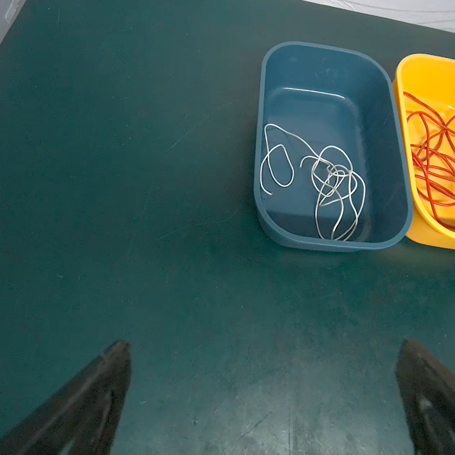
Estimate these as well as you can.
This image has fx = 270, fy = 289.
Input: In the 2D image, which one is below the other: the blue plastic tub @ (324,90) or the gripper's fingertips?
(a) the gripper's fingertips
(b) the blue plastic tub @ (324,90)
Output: a
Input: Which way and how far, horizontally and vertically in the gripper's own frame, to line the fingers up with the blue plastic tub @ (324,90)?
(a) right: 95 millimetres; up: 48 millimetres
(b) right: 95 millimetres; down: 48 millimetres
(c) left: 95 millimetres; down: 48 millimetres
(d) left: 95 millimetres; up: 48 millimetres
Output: a
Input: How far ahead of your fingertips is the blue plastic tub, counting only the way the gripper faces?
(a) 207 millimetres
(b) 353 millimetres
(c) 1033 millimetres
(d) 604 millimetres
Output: b
